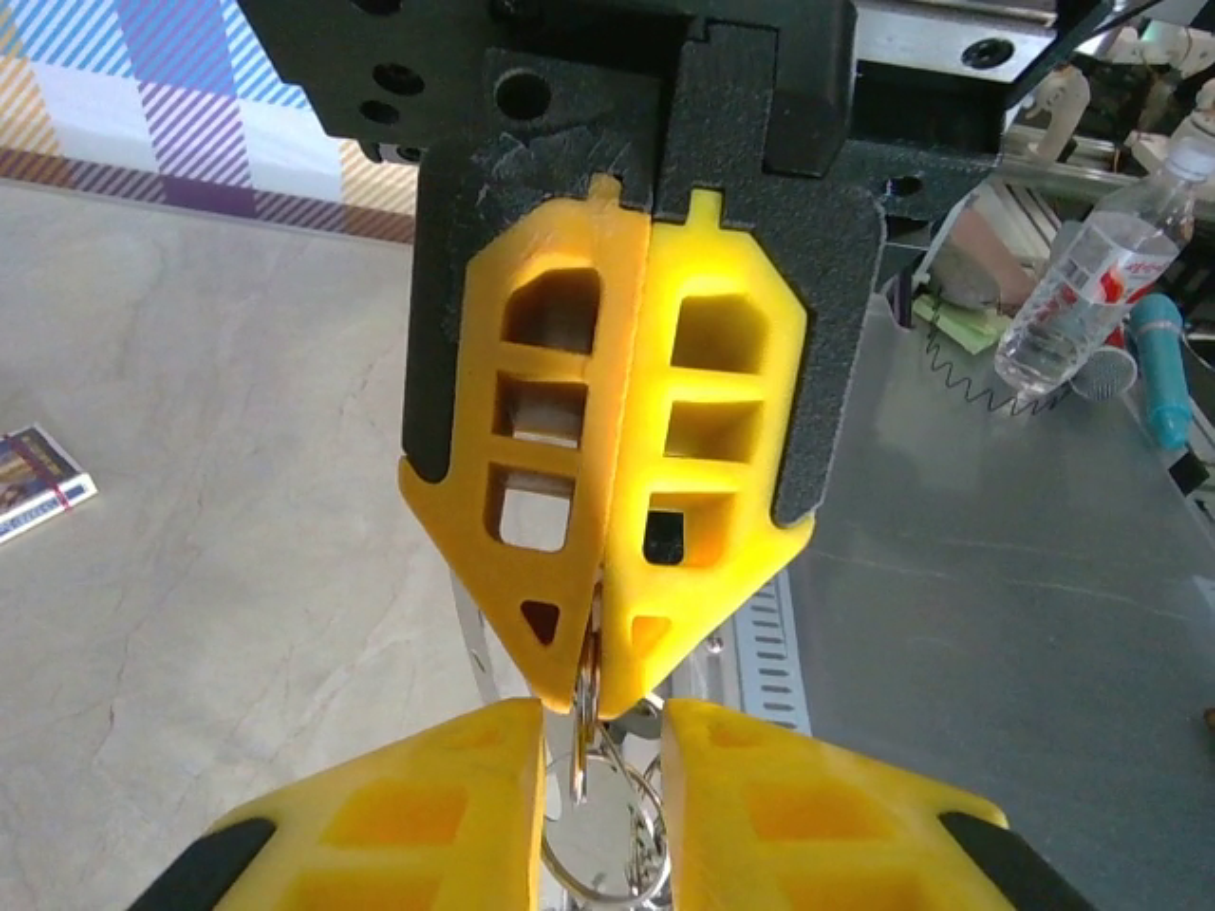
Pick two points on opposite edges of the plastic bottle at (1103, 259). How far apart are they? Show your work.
Actual span ≈ 6.9 cm
Opposite edges: (1077, 237), (1144, 293)
Span in the image = √((1144 - 1077)² + (293 - 237)²) = 87 px
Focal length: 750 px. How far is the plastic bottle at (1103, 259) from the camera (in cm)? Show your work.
Distance = focal length · actual span / span in the image = 750 · 6.9 / 87 = 59.5 cm
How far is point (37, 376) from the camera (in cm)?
50.9
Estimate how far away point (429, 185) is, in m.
0.080
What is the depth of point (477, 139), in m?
0.081
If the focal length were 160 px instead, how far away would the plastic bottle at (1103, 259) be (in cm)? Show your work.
Distance = focal length · actual span / span in the image = 160 · 6.9 / 87 = 12.7 cm
